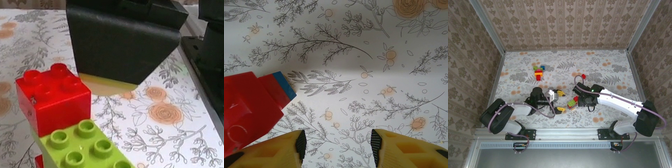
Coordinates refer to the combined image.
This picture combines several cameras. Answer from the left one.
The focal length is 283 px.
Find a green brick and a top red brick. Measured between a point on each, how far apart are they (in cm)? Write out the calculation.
Green brick: pixel (91, 167), depth ≈ 13.2 cm
Top red brick: pixel (55, 93), depth ≈ 14.6 cm
Gap in the image plane ≈ 4.0 cm
Depth gap = 14.6 − 13.2 = 1.4 cm
Straight-line distance = √(gap in the image plane² + depth gap²) = √(4.0² + 1.4²) = 4.2 cm
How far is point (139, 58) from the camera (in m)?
0.149
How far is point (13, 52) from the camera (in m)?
0.451
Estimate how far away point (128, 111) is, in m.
0.333
